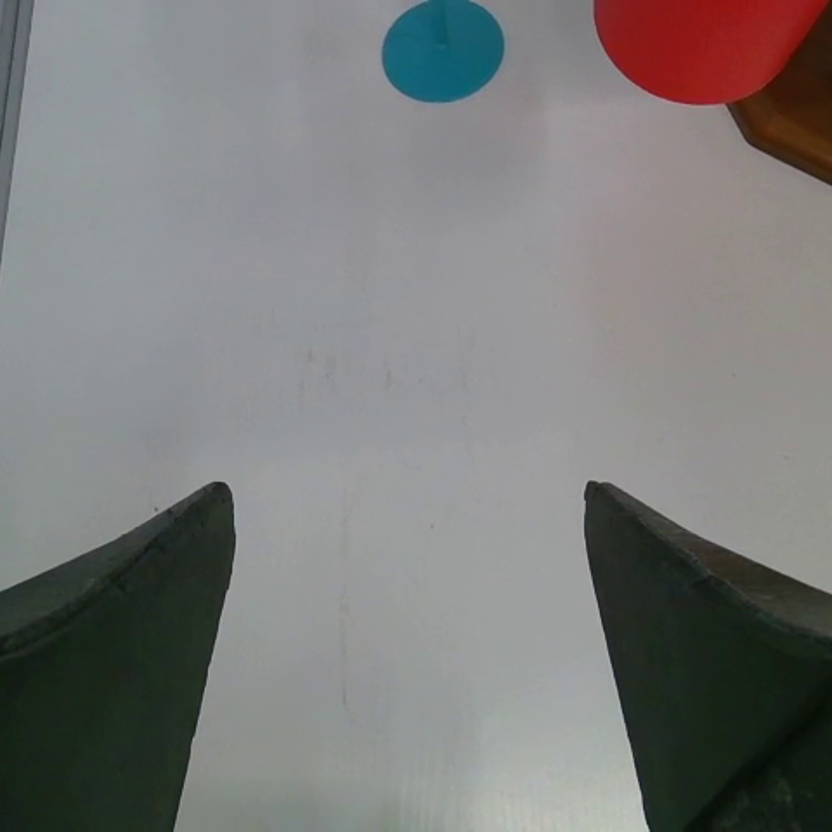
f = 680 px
What's the distance from the claw tips to the thin blue disc? A rough figure will do.
14 inches
